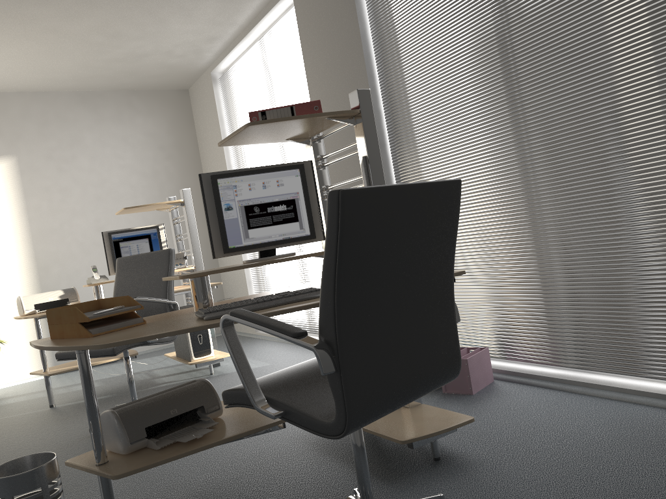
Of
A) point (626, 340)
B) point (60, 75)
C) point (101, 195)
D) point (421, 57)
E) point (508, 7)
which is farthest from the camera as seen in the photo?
point (101, 195)

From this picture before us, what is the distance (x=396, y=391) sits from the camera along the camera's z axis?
4.87ft

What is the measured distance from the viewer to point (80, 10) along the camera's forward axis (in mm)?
4452

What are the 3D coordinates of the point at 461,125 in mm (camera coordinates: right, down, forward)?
(734, -712, 3298)

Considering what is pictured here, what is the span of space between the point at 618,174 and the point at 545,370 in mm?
1124

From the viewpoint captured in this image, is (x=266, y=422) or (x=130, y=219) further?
(x=130, y=219)

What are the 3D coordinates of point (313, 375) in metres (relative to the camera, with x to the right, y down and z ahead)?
(-0.06, 0.38, 1.73)

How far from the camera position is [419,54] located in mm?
3515

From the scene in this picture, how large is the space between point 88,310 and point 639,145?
2.40m

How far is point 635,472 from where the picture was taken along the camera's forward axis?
6.30 feet

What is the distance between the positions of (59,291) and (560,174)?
3925mm

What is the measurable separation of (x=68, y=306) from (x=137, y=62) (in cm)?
415

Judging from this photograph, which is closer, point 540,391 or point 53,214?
point 540,391

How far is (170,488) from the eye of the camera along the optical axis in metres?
2.45

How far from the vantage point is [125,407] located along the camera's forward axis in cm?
219

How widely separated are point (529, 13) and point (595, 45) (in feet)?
1.35

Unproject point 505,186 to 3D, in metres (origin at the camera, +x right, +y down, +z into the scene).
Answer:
(0.93, -0.34, 3.09)

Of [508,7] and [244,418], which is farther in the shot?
[508,7]

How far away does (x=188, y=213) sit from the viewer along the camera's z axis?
4.96 m

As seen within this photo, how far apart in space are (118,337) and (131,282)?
207cm

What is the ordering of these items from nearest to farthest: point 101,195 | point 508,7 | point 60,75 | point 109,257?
point 508,7 < point 109,257 < point 60,75 < point 101,195

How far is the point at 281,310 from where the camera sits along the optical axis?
1.90 m

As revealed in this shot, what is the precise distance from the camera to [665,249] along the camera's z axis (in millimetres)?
2414
